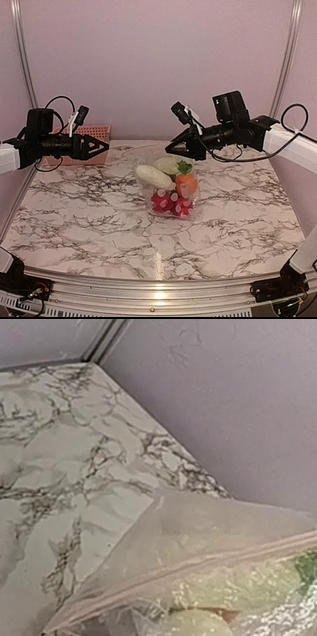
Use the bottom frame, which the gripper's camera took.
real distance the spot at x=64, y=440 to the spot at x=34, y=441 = 5.3 cm
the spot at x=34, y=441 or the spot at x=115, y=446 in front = the spot at x=34, y=441
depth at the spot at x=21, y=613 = 40.7 cm
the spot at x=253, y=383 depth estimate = 81.7 cm
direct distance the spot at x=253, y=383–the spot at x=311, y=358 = 11.6 cm
